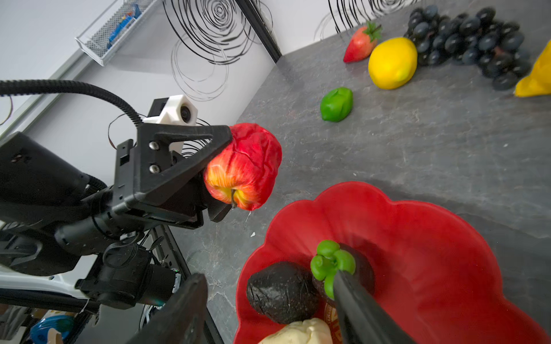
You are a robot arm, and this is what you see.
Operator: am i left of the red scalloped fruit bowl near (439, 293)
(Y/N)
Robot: Y.
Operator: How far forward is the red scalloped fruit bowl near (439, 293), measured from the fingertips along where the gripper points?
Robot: 0.038 m.
